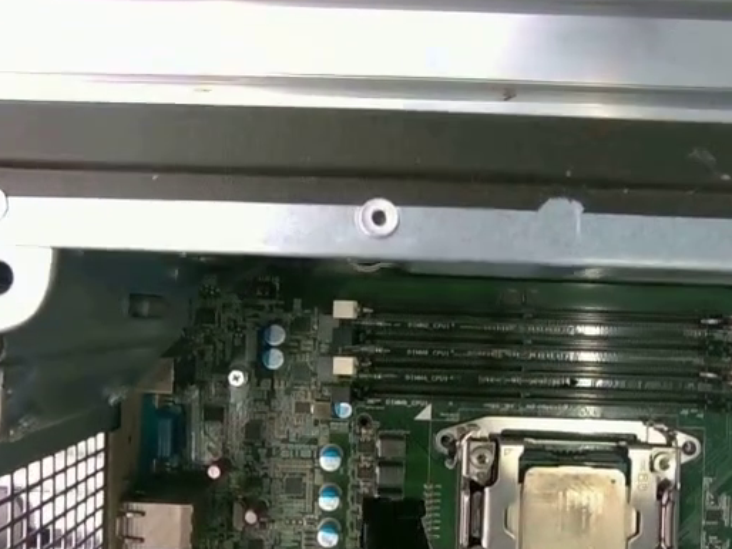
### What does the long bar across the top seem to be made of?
Shiny metal

### the depth at the spot at pixel (x=484, y=487)? Don't use digits.
twenty-one centimetres

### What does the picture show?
A look inside a computer case, with a green circuit board, memory slots and a processor in its socket below metal frame rails.

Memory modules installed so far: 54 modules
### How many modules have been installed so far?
54 modules have been installed so far.

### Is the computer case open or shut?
Open

### What is the distance between the camera and pixel (x=446, y=93)? Don't use digits.
twenty-five centimetres

